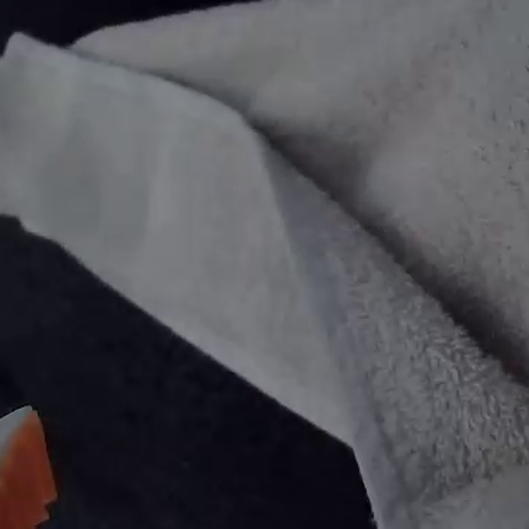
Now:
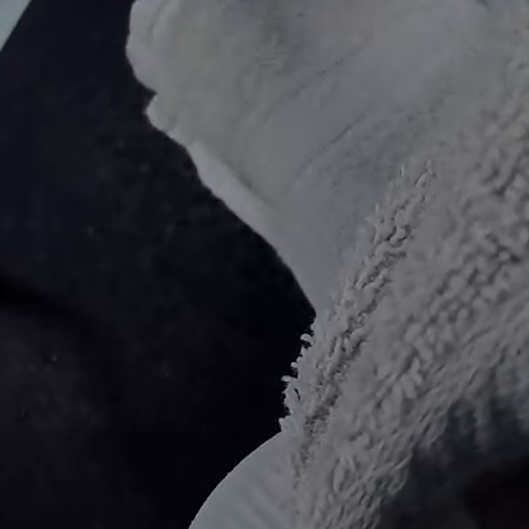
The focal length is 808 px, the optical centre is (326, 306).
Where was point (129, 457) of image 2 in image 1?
[44, 406]
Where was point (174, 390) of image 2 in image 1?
[49, 350]
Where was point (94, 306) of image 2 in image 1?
[8, 335]
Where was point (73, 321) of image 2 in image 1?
[2, 352]
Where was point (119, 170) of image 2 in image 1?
out of view
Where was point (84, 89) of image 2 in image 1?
out of view
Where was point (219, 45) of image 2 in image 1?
out of view
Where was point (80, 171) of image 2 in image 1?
out of view
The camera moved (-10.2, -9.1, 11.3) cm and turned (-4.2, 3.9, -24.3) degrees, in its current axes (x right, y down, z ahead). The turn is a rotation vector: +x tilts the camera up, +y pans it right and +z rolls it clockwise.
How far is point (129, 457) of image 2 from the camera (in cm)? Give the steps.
In image 1: (44, 406)
Lens distortion: too large to triangulate
Estimated depth ≈ 24.6 cm
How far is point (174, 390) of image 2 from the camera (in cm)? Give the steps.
In image 1: (49, 350)
Lens distortion: too large to triangulate
Estimated depth ≈ 23.9 cm
